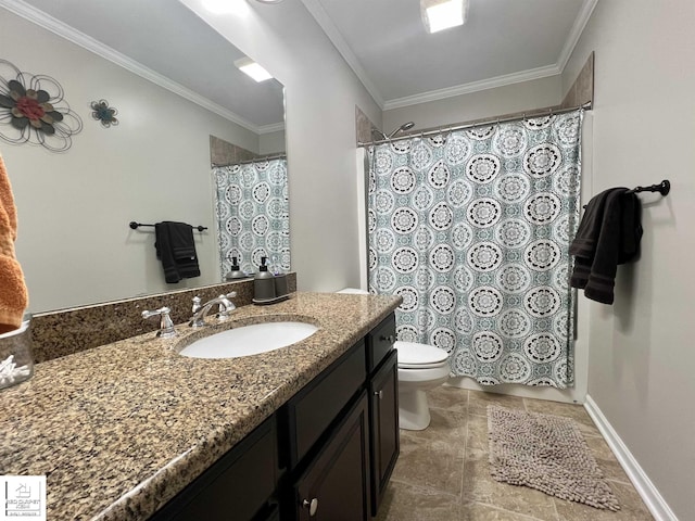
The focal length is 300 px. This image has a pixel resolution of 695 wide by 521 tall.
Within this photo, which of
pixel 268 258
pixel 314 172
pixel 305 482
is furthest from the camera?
pixel 314 172

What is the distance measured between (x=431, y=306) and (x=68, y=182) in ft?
6.75

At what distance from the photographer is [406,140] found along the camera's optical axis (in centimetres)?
223

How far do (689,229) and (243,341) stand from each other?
152cm

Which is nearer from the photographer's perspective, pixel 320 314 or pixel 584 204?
pixel 320 314

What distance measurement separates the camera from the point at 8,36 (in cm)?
64

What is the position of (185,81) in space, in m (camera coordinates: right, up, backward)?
(-0.56, 0.62, -1.04)

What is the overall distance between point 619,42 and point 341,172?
5.11 feet

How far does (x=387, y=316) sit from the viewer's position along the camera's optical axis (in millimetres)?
1181

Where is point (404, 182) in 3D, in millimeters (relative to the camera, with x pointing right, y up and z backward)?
(426, 580, -2258)

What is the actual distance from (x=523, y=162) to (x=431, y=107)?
4.27 feet

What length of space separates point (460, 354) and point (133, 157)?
7.15 ft

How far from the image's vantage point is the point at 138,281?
885 millimetres

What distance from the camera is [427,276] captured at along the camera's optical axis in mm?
2234

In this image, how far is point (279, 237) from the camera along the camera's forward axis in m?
1.45

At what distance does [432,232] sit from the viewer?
2199 millimetres

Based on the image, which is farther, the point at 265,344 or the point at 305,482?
the point at 265,344

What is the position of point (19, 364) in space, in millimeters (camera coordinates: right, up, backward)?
(-638, -202, -587)

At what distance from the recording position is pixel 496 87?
8.78 feet

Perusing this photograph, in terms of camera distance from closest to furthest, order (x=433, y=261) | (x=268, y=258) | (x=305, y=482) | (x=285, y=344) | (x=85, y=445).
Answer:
(x=85, y=445) → (x=305, y=482) → (x=285, y=344) → (x=268, y=258) → (x=433, y=261)

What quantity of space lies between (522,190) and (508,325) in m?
0.90

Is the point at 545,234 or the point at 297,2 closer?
the point at 297,2

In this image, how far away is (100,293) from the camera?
80 centimetres
